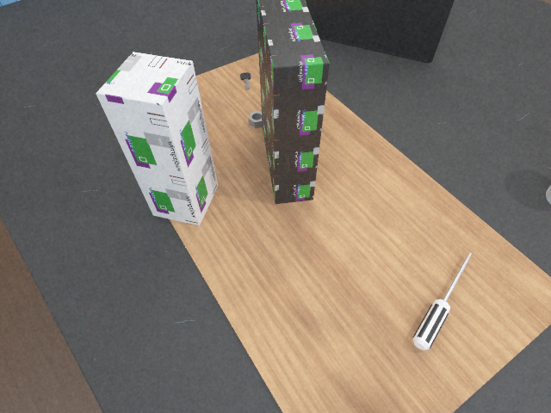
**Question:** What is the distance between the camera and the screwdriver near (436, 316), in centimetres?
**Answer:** ~40.7 cm.

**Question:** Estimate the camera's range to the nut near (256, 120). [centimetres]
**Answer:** ~60.8 cm.

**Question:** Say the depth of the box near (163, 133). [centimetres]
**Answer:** ~37.2 cm.

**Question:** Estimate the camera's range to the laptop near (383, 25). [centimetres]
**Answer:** ~69.3 cm.

